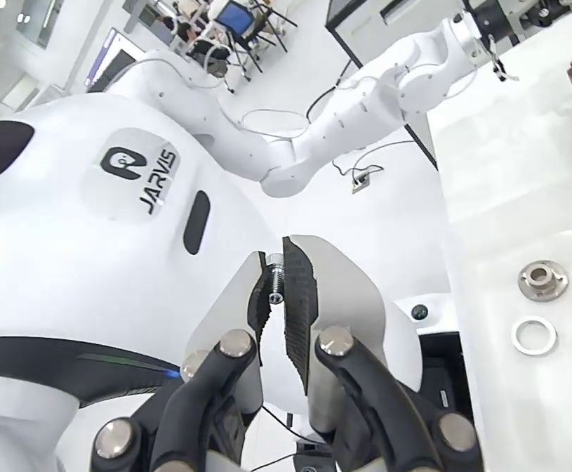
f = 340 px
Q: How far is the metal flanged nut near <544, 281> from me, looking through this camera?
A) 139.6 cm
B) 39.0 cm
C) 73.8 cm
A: B)
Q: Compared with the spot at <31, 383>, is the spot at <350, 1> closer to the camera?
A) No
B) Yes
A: A)
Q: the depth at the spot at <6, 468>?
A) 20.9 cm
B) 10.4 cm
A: A)
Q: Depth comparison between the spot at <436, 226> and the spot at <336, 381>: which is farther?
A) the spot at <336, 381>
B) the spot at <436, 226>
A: B)
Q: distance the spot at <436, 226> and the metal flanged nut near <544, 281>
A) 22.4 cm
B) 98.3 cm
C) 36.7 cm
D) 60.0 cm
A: B)
